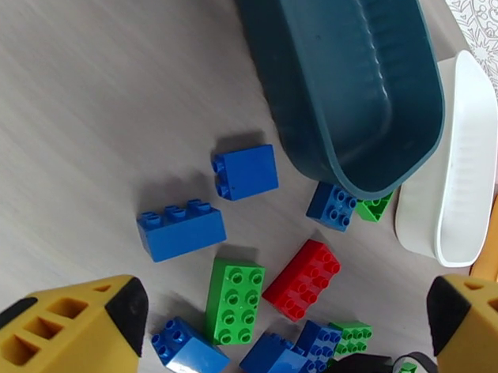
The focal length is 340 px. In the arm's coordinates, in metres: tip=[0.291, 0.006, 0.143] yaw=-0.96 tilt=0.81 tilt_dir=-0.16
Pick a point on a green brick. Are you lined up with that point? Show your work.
Green brick: at (233, 299)
Where the gripper would land if lowered vertically: (167, 240)
Offset right in the image ≈ 0.049 m
Offset up in the image ≈ -0.050 m
Image right, in the arm's axes = (cos(yaw), sin(yaw)) = (cos(-0.96), sin(-0.96)) = (0.574, -0.819)
Image up, in the arm's axes = (-sin(yaw), cos(yaw)) = (0.819, 0.574)
Move = offset right × image right + offset up × image up = 0.049 × (0.574, -0.819) + (-0.050) × (0.819, 0.574) = (-0.013, -0.069) m
New position = tip + move = (0.291, 0.006) + (-0.013, -0.069) = (0.278, -0.063) m
Length of the move = √((-0.013)² + (-0.069)²) = 0.070 m
Lined up (within 0.02 m)? 0.070 ≥ 0.02, so no
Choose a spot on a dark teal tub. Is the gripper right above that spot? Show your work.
Dark teal tub: at (345, 69)
Where the gripper would land if lowered vertically: (167, 240)
Offset right in the image ≈ 0.171 m
Offset up in the image ≈ 0.132 m
Image right, in the arm's axes = (cos(yaw), sin(yaw)) = (cos(-0.96), sin(-0.96)) = (0.574, -0.819)
Image up, in the arm's axes = (-sin(yaw), cos(yaw)) = (0.819, 0.574)
Move = offset right × image right + offset up × image up = 0.171 × (0.574, -0.819) + 0.132 × (0.819, 0.574) = (0.206, -0.064) m
New position = tip + move = (0.291, 0.006) + (0.206, -0.064) = (0.497, -0.058) m
Length of the move = √(0.206² + (-0.064)²) = 0.216 m
Lined up (within 0.02 m)? 0.216 ≥ 0.02, so no
